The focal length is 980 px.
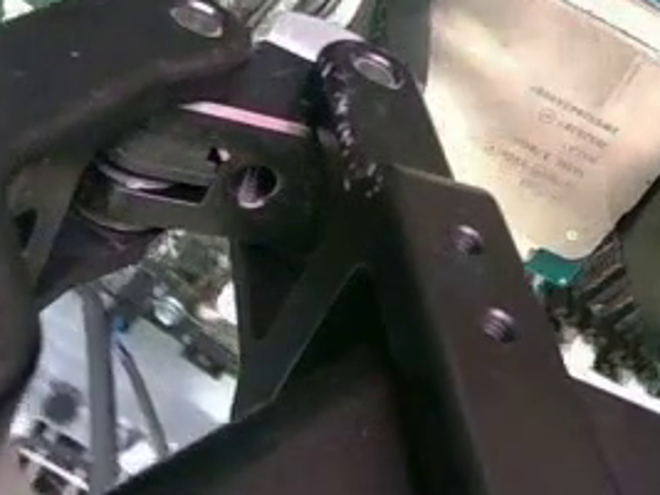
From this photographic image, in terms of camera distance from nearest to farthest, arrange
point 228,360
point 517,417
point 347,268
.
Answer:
point 517,417 → point 347,268 → point 228,360

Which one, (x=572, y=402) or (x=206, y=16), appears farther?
(x=206, y=16)

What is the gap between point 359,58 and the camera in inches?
4.56

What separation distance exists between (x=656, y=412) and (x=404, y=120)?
1.61 inches

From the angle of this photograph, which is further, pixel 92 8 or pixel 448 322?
pixel 92 8

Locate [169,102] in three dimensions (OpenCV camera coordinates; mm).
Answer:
(-16, -15, 102)

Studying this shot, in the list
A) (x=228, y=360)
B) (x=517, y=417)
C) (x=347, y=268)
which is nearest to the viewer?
(x=517, y=417)

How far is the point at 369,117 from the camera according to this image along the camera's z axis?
0.345 ft

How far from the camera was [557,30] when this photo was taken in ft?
0.44

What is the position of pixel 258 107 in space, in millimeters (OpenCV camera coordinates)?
(-8, -16, 110)

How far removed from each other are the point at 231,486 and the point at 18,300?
0.02 meters

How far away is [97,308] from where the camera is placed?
0.26 m

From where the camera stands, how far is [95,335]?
0.836ft

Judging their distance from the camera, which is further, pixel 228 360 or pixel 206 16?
pixel 228 360

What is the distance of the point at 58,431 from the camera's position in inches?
12.17

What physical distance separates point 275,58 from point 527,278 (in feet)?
0.16

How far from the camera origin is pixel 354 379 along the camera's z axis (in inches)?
3.19

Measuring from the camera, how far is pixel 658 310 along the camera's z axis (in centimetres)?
13.7

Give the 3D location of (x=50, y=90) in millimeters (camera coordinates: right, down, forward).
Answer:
(-24, -14, 90)

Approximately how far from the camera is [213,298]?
264 mm

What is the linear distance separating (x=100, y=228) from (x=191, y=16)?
25 mm

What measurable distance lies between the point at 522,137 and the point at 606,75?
1.6cm

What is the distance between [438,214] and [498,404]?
0.02m
